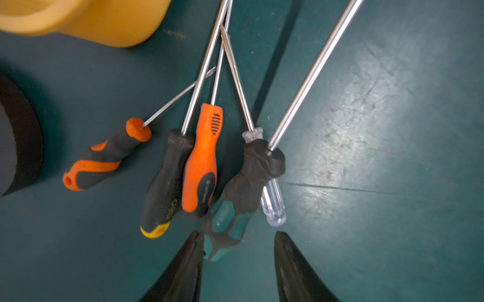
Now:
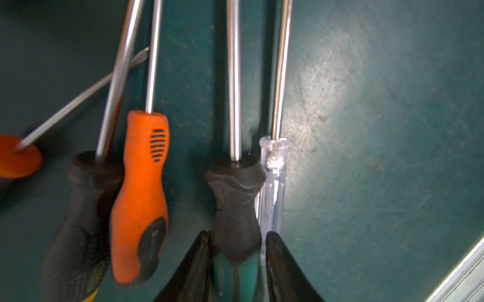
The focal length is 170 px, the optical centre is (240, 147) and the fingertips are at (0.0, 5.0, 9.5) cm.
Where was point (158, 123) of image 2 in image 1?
[217, 110]
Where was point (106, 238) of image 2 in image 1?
[181, 182]
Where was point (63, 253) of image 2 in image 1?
[158, 186]
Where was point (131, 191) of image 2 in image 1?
[198, 151]
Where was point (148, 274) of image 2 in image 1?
[202, 213]
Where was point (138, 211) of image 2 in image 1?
[200, 164]
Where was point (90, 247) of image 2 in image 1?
[172, 186]
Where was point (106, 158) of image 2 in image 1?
[187, 132]
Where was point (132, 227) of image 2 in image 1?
[195, 172]
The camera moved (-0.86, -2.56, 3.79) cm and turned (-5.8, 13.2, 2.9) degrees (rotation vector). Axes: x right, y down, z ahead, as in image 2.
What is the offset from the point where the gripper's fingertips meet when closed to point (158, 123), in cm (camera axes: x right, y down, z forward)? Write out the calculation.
Same point in image 1: (217, 110)
Lens distortion: small
Without the rotation = (217, 110) rotated by (5.8, -13.2, -2.9) degrees = (171, 91)
Shift in y = 91 - 123 = -32 px
Pixels from centre = 91 - 147 = -56 px
Depth = (focal length * move down - pixels from centre * move ahead) / shift = (170 * (-2.56) - (-56) * 3.79) / (-32) = (-435.2 - (-212.24)) / (-32) = -222.96 / (-32) = 7.0 cm
Right of the camera = (x - centre x) * depth / focal length = (158 - 240) * 7.0 / 170 = -3.4 cm
Down from the camera = (y - centre y) * depth / focal length = (123 - 147) * 7.0 / 170 = -1.0 cm
Offset = (right, down, depth) - fingertips = (-3.4, -1.0, 7.0) - (0.0, 5.0, 9.5) = (-3.4, -6.0, -2.5) cm
Between the fingers? no
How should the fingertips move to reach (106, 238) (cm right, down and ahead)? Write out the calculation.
Same point in image 1: (181, 182)
Lens distortion: small
Without the rotation = (181, 182) rotated by (5.8, -13.2, -2.9) degrees = (136, 172)
Shift in y = 172 - 238 = -66 px
Pixels from centre = 172 - 147 = 25 px
Depth = (focal length * move down - pixels from centre * move ahead) / shift = (170 * (-2.56) - 25 * 3.79) / (-66) = (-435.2 - 94.75) / (-66) = -529.95 / (-66) = 8.0 cm
Right of the camera ~ -6.4 cm
Down from the camera ~ 4.1 cm
Offset = (right, down, depth) - fingertips = (-6.4, 4.1, 8.0) - (0.0, 5.0, 9.5) = (-6.4, -0.9, -1.5) cm
Between the fingers? no
